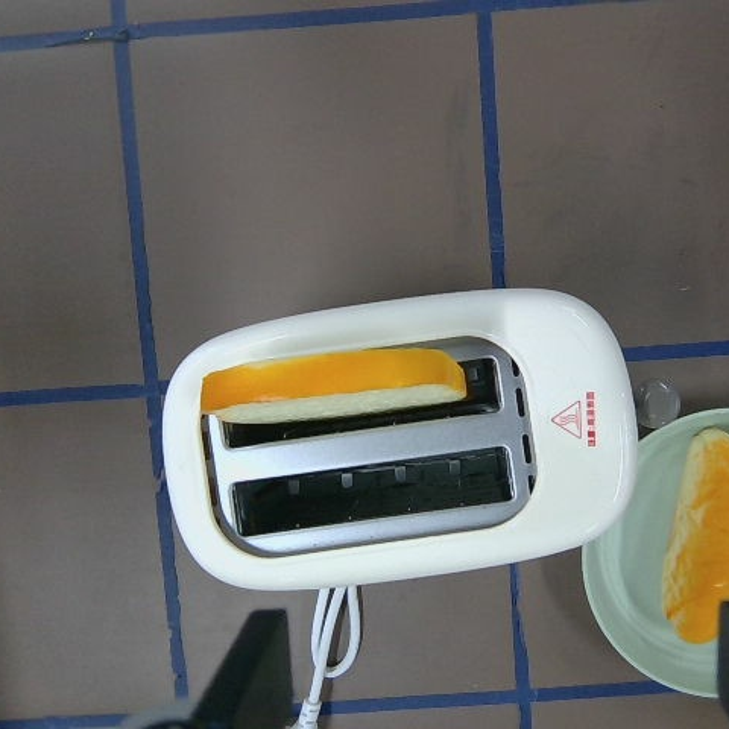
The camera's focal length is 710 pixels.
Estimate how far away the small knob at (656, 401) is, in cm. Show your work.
Real span ≈ 2.3 cm
Edges: (654, 380), (660, 427)
Apparent span = √((660 − 654)² + (427 − 380)²) = 47 px
Depth = focal length × real span ÷ apparent span = 710 × 2.3 ÷ 47 = 34.7 cm
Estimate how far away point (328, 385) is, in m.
0.253
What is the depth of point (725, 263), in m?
0.474
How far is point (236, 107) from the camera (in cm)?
46.8
